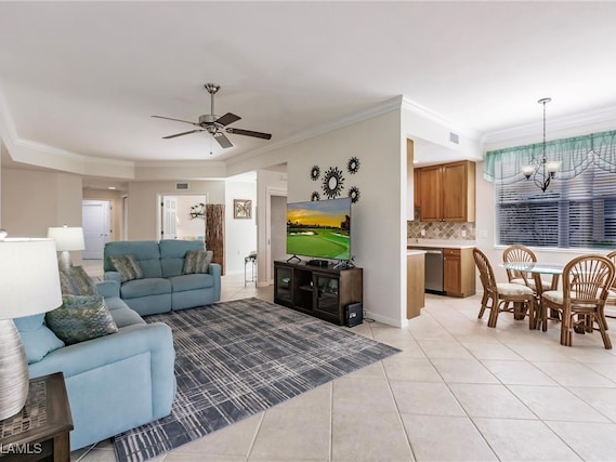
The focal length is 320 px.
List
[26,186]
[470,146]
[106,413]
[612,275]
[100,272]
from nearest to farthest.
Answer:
1. [106,413]
2. [612,275]
3. [470,146]
4. [26,186]
5. [100,272]

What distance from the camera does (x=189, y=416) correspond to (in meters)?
2.15

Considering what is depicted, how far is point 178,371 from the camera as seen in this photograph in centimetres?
279

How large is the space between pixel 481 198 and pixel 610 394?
12.4ft

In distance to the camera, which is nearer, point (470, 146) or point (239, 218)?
point (470, 146)

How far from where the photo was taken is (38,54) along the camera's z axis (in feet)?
9.30

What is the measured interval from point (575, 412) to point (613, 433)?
0.22 metres

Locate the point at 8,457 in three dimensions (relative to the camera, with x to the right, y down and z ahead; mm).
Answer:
(-995, 752, 1095)

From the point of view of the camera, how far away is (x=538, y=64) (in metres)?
2.93

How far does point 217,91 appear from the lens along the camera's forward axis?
3501mm

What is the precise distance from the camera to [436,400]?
2.28 meters

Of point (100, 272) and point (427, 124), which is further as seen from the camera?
point (100, 272)

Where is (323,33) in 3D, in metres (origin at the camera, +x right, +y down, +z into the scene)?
(0.12, -1.51, 2.47)

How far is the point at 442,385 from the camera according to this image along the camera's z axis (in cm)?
249

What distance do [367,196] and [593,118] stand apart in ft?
10.5

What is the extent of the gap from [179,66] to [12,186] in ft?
19.7

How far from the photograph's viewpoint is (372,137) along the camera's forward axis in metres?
4.09

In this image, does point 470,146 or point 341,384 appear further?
point 470,146

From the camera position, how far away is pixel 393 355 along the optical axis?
307 cm

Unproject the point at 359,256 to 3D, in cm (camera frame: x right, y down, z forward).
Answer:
(70, 35, 431)

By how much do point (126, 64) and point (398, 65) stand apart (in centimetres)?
250

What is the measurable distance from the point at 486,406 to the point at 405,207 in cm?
224

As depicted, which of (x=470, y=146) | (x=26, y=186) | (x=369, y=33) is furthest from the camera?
(x=26, y=186)
